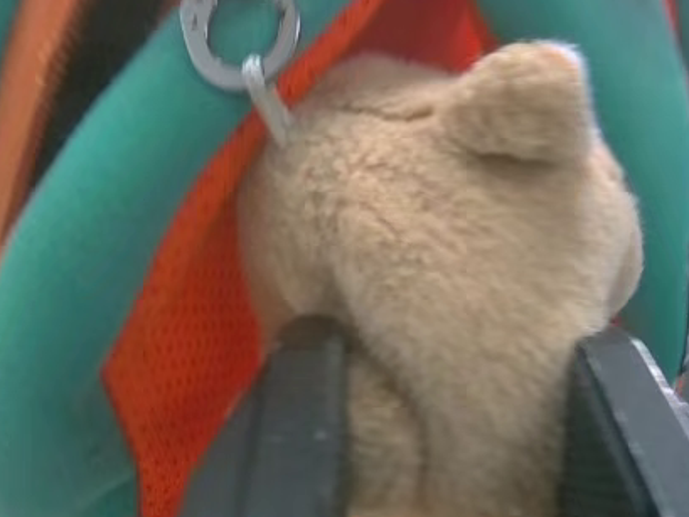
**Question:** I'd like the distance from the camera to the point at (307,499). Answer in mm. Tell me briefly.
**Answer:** 60 millimeters, roughly.

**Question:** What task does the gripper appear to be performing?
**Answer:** The gripper appears to be grasping or releasing a soft toy.

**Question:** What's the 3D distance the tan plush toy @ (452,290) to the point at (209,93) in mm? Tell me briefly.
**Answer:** roughly 38 millimeters

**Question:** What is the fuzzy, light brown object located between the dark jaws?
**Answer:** It appears to be a plush toy.

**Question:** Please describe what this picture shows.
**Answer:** The picture shows a tan plush toy between the dark jaws of a gripper, resting against red-orange mesh fabric bordered by thick teal tubing, with a grey ring near the top.

